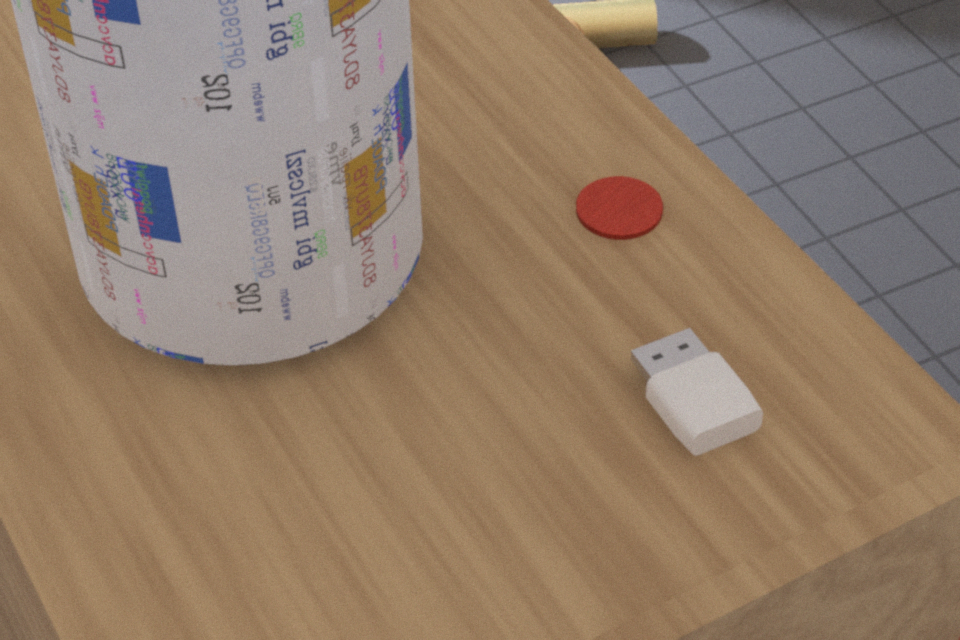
What's the depth to the plug at (696, 392)? -> The plug at (696, 392) sits about 36.8 cm away.
Would you say the point at (918, 436) is behind the point at (626, 42), depth-wise, from the camera's view? Answer yes or no. -> no
how far away is the point at (454, 147) from the plug at (696, 392) -> Around 9.9 cm, point to point.
